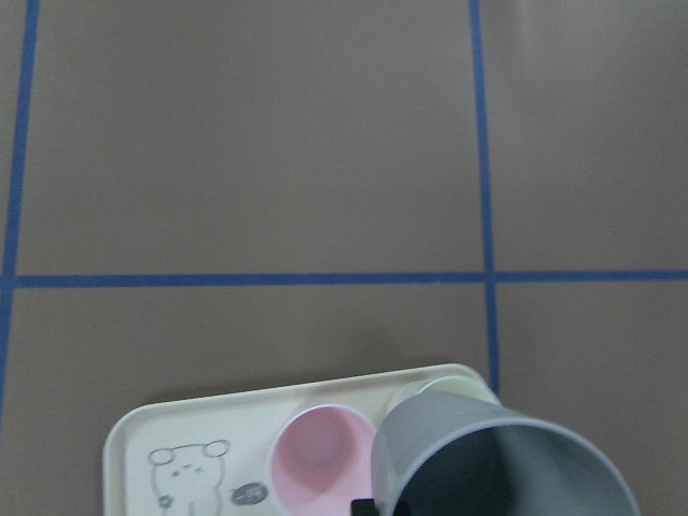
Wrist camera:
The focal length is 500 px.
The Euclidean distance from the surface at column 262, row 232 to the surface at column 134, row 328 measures 12.8 centimetres.
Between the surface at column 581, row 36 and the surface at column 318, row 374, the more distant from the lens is the surface at column 581, row 36.
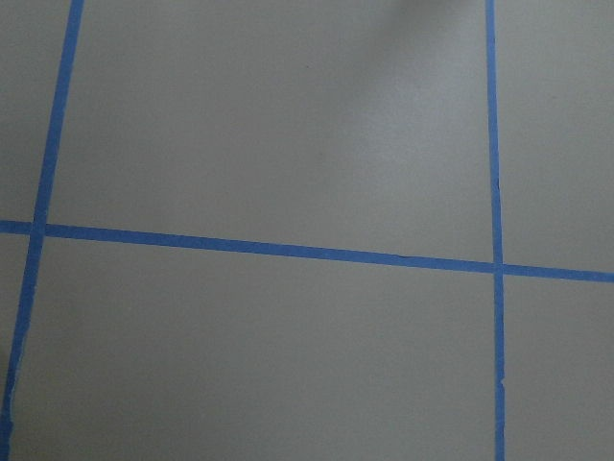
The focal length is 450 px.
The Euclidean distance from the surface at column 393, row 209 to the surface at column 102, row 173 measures 25.3 centimetres.
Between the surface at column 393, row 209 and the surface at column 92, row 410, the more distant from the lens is the surface at column 393, row 209.
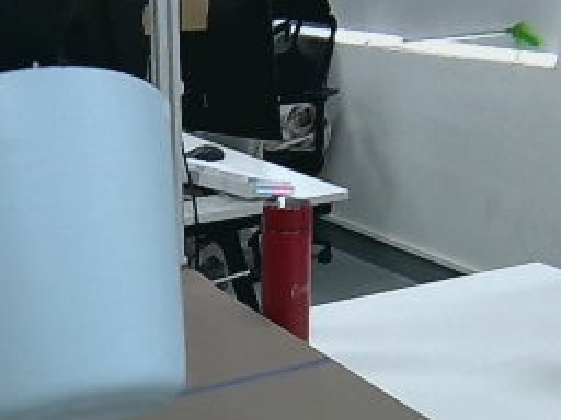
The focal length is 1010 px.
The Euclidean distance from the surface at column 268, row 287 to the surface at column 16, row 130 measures 104.0 centimetres.
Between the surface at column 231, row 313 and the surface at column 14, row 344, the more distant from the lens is the surface at column 231, row 313.
